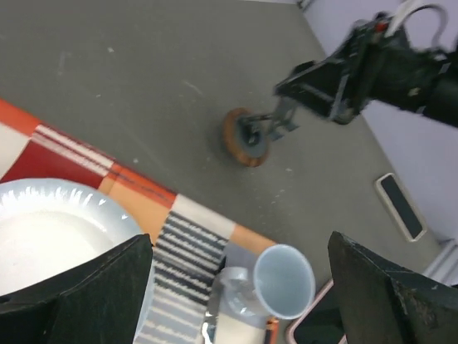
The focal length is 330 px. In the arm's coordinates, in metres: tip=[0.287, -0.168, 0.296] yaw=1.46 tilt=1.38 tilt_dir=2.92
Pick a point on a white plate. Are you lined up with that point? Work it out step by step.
White plate: pixel (34, 228)
Going straight down, the gripper lands at: (121, 316)
Offset right in the image ≈ -0.105 m
Offset up in the image ≈ 0.076 m
Image right, in the arm's axes = (cos(yaw), sin(yaw)) = (cos(1.46), sin(1.46)) = (0.111, 0.994)
Image up, in the arm's axes = (-sin(yaw), cos(yaw)) = (-0.994, 0.111)
Move = offset right × image right + offset up × image up = -0.105 × (0.111, 0.994) + 0.076 × (-0.994, 0.111) = (-0.087, -0.096) m
New position = tip + move = (0.287, -0.168) + (-0.087, -0.096) = (0.200, -0.264) m
Length of the move = √((-0.087)² + (-0.096)²) = 0.130 m
Lined up (within 0.02 m)? 0.130 ≥ 0.02, so no
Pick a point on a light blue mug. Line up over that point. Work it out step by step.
Light blue mug: pixel (277, 288)
Going straight down, the gripper lands at: (121, 316)
Offset right in the image ≈ 0.183 m
Offset up in the image ≈ 0.041 m
Image right, in the arm's axes = (cos(yaw), sin(yaw)) = (cos(1.46), sin(1.46)) = (0.111, 0.994)
Image up, in the arm's axes = (-sin(yaw), cos(yaw)) = (-0.994, 0.111)
Move = offset right × image right + offset up × image up = 0.183 × (0.111, 0.994) + 0.041 × (-0.994, 0.111) = (-0.020, 0.186) m
New position = tip + move = (0.287, -0.168) + (-0.020, 0.186) = (0.267, 0.018) m
Length of the move = √((-0.020)² + 0.186²) = 0.187 m
Lined up already (within 0.02 m)? 0.187 ≥ 0.02, so no
